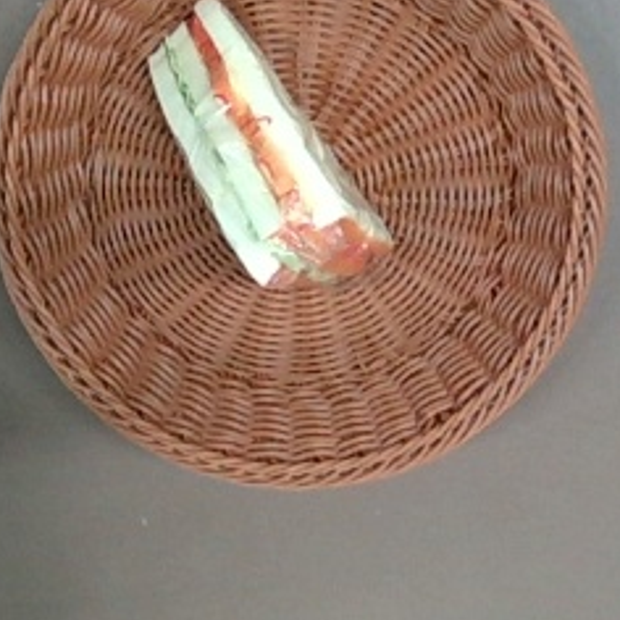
For a two-finger grasp, how wide is the sandwich @ (x=261, y=148)?
I'd put it at 5.3 cm.
distance camera the round reddish-brown basket @ (x=453, y=237)
Somewhere near 53.0 cm.
In the actual world, the round reddish-brown basket @ (x=453, y=237) is how far from the sandwich @ (x=261, y=148)?
The distance is about 13.9 cm.
